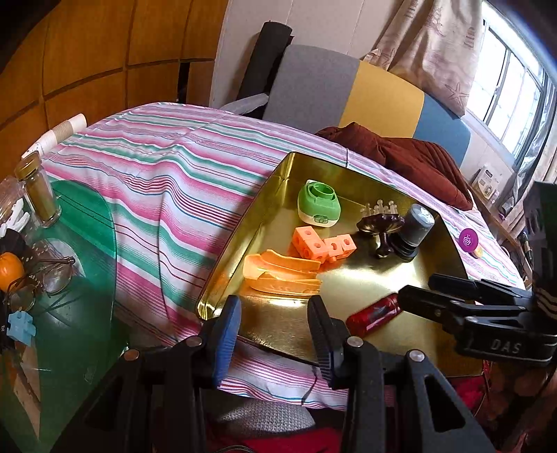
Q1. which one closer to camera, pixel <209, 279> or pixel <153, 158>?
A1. pixel <209, 279>

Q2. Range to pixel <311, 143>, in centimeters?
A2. 46.7cm

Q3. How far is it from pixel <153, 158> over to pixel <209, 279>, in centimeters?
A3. 29.4cm

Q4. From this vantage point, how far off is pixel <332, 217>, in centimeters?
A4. 24.2cm

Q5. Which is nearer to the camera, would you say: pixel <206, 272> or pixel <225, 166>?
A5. pixel <206, 272>

